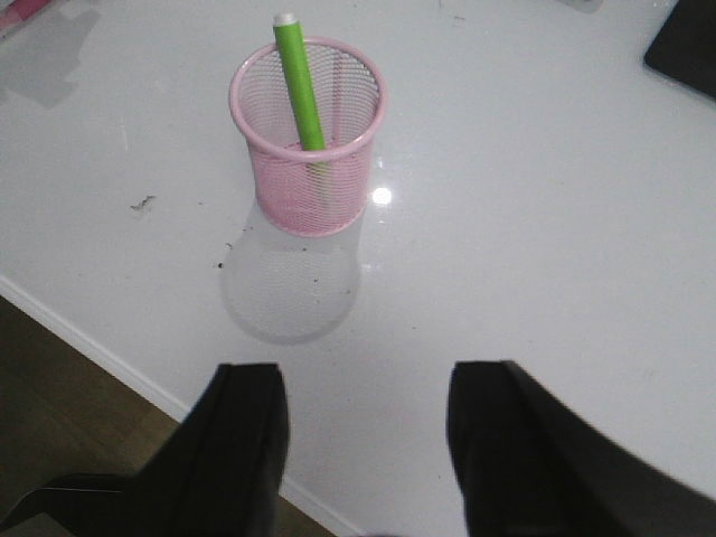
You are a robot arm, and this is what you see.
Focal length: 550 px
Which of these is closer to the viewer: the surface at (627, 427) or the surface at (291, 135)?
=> the surface at (627, 427)
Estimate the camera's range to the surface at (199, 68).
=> approximately 45.2 centimeters
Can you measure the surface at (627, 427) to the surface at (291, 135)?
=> approximately 29.1 centimeters
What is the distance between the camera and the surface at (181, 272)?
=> approximately 37.1 centimeters
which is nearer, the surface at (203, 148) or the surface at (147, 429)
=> the surface at (203, 148)
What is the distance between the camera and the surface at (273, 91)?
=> approximately 35.0 centimeters
